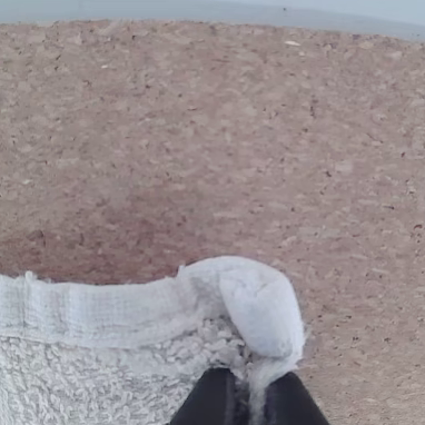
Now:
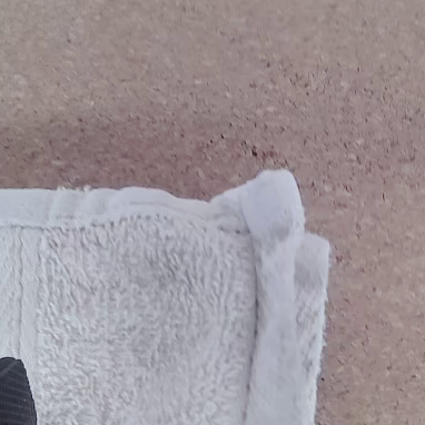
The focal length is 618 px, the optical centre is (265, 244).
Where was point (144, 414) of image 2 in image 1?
out of view
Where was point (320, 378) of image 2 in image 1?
out of view
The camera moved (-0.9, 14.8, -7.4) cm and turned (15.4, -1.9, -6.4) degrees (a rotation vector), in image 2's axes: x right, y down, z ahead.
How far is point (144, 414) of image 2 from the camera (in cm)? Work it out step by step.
Match in image 1: out of view, so can't triangulate
Depth by eye ≈ 14.6 cm
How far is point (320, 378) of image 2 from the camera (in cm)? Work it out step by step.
Match in image 1: out of view, so can't triangulate
Depth by eye ≈ 15.3 cm
